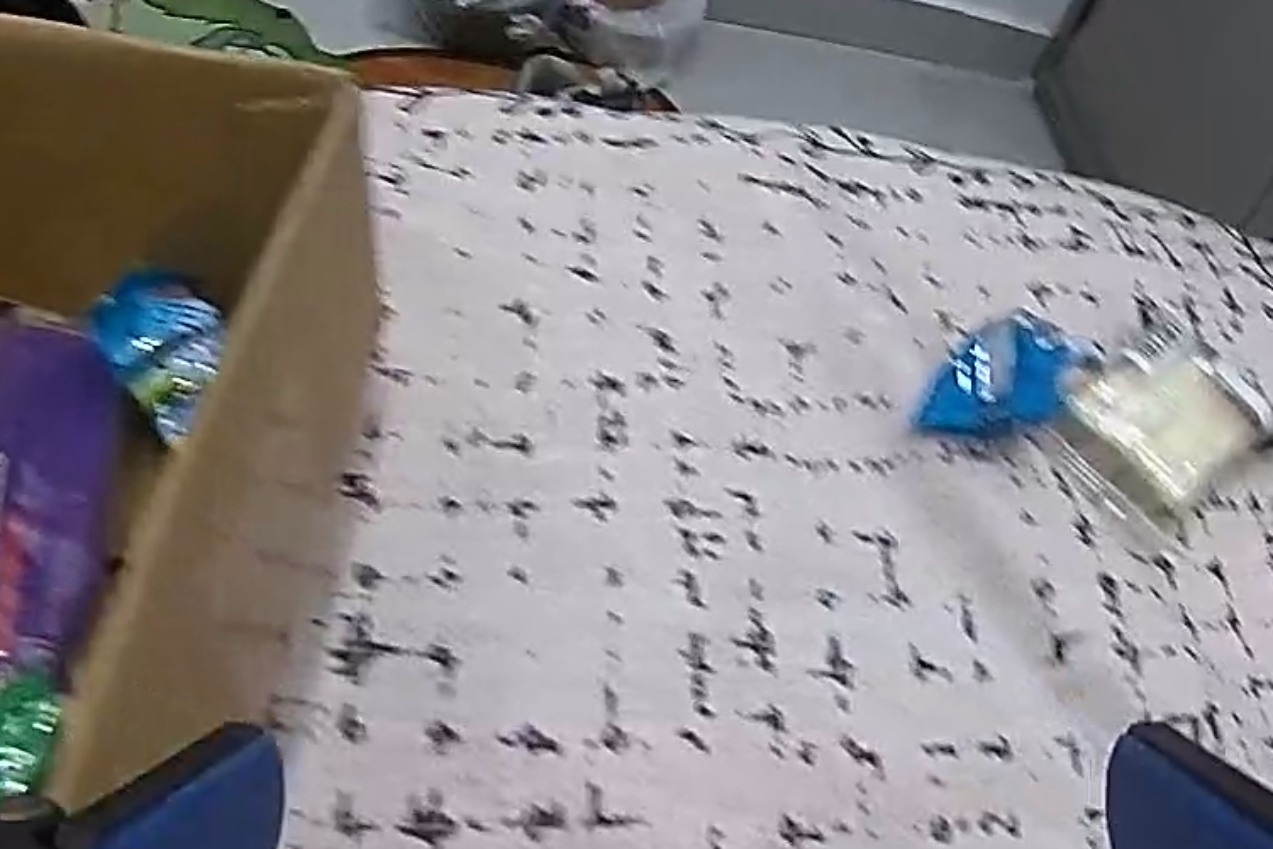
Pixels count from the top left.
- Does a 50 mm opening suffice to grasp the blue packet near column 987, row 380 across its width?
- yes
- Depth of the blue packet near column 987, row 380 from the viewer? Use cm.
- 36.3 cm
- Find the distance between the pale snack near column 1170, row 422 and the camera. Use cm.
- 38.5 cm
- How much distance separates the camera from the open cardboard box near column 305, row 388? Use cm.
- 25.9 cm
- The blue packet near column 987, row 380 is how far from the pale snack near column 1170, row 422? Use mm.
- 70 mm
